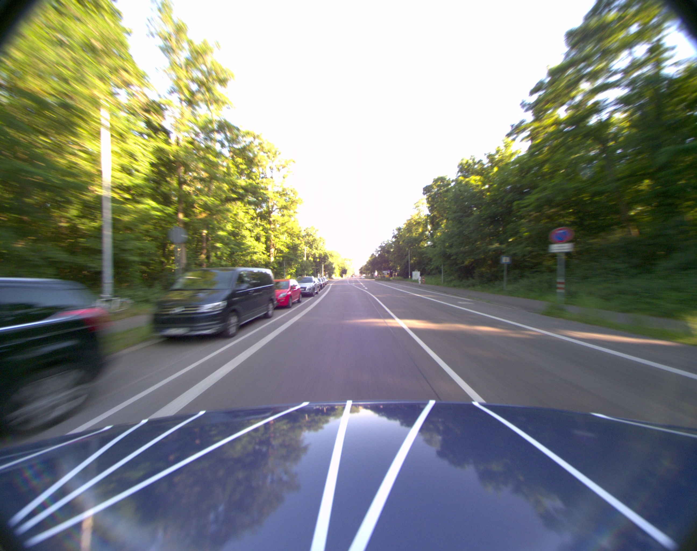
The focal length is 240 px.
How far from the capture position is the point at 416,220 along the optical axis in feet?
185

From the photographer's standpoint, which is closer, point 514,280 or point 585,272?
point 585,272

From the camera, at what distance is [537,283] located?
16127 millimetres

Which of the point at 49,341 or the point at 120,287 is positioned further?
the point at 120,287

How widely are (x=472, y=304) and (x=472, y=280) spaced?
50.8 feet

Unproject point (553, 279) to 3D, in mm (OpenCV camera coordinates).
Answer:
(13016, 77, 15625)

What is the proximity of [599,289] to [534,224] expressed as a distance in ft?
20.6

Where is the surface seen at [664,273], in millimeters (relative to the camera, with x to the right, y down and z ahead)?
(14149, -203, 11006)

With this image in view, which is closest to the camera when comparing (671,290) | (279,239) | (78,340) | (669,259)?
(78,340)

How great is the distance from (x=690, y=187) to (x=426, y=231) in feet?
142

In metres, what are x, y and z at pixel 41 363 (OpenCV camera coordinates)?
(-3.25, 0.90, 2.58)

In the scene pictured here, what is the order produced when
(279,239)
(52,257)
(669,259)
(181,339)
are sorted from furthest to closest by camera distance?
(279,239) → (669,259) → (52,257) → (181,339)

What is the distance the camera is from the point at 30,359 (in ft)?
8.36

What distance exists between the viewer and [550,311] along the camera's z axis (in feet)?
32.6

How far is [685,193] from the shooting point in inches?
449

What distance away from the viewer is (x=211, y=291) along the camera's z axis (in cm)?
646

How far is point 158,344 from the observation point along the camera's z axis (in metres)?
6.16

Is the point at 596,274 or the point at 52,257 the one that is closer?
the point at 52,257

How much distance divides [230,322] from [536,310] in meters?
13.4

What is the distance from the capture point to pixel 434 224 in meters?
45.6

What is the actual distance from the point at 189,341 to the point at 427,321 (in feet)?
23.6

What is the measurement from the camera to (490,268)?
24230 mm

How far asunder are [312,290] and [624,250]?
18.6 m
